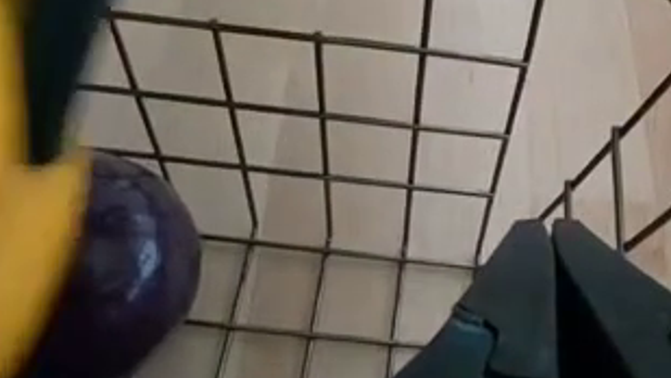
<question>Tell me whether pixel [574, 38] is closer to the camera than pixel [161, 311].</question>
<answer>No.</answer>
<question>Is pixel [74, 74] or the purple eggplant seen at [107, 274] the nearer one?</question>
<answer>pixel [74, 74]</answer>
<question>Camera distance of pixel [283, 148] in cm? Just the number.</question>
<answer>26.5</answer>
